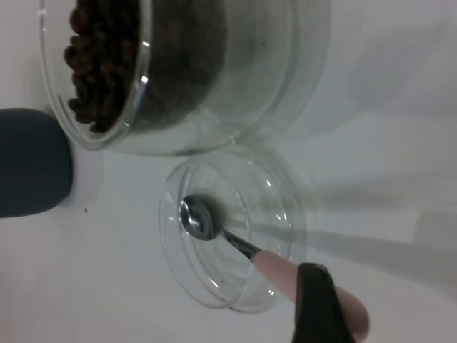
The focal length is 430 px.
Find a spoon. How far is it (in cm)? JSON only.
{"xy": [201, 218], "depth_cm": 23.7}
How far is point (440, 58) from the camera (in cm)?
14.4
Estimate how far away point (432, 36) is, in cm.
14.5
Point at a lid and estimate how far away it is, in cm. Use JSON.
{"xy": [251, 184], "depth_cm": 21.5}
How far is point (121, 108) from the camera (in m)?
0.164
